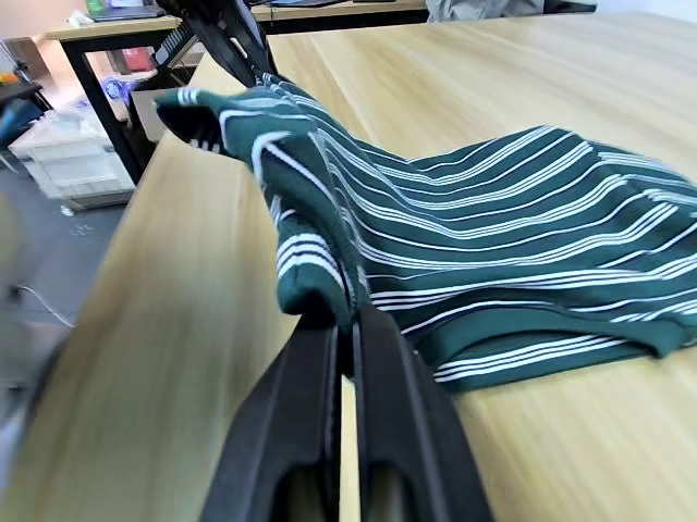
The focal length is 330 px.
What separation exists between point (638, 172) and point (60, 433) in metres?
0.372

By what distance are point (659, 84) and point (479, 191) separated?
38.6cm

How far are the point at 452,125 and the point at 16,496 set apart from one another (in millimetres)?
427

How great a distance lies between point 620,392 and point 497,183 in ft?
0.528

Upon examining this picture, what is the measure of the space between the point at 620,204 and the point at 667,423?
0.450ft

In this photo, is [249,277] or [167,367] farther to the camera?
[249,277]

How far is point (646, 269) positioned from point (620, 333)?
0.053 metres

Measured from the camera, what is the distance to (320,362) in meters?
0.070

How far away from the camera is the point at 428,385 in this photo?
6.7 cm

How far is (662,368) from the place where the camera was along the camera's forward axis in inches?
6.18

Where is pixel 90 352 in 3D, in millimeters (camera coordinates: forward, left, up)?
(182, 142, -39)

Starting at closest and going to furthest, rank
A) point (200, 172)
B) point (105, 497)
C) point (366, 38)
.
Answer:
point (105, 497) → point (200, 172) → point (366, 38)

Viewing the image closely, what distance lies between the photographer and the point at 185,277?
0.222 metres

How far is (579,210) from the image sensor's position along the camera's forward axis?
0.720 feet

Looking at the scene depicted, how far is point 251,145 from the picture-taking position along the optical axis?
0.101 metres

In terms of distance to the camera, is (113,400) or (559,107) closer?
(113,400)

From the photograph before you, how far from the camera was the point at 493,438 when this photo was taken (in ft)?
0.465

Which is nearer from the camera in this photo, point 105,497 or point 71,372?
point 105,497

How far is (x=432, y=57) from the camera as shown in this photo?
0.563m

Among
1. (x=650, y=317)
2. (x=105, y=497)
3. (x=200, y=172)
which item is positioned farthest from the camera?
(x=200, y=172)

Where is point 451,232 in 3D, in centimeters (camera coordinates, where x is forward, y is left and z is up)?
(21.5, -6.7, 3.3)

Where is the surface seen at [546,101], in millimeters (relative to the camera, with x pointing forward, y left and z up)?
(388, -232, 213)

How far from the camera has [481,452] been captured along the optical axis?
13.8 cm
